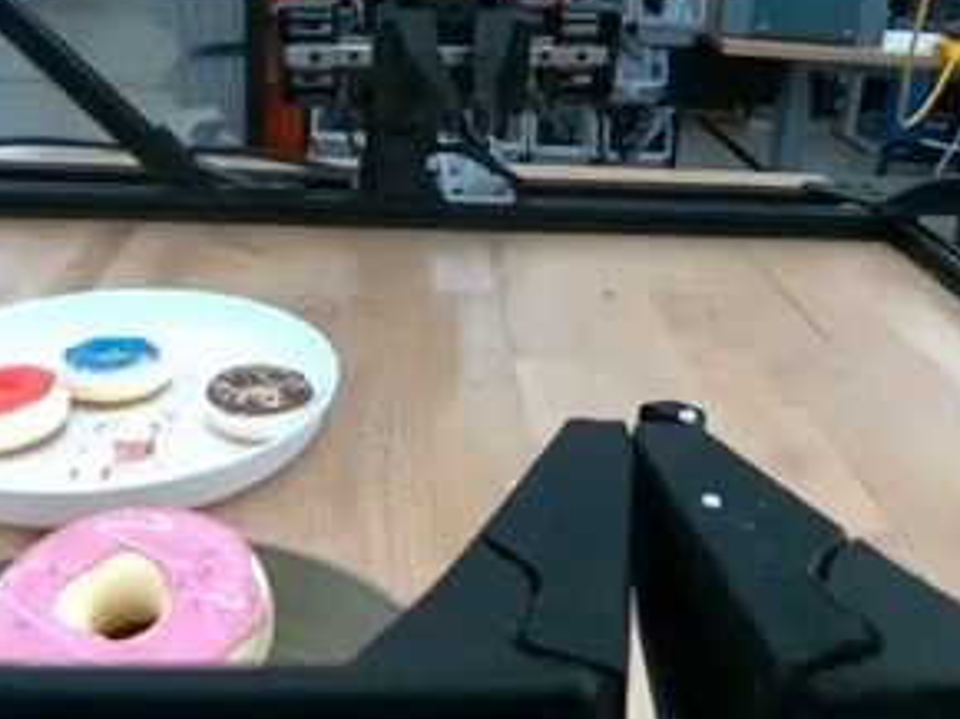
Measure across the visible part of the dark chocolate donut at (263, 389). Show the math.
Real span ≈ 4.6 cm
Edges: (206, 390), (312, 390)
Span in the image = 312 − 206 = 106 px
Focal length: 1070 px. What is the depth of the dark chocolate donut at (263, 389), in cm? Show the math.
Depth = focal length × real span / span in the image = 1070 × 4.6 / 106 = 46.4 cm
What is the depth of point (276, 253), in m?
0.697
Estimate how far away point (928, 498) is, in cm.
46.0
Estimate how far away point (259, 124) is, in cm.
274.7
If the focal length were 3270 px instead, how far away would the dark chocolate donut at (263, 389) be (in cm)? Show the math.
Depth = focal length × real span / span in the image = 3270 × 4.6 / 106 = 141.9 cm
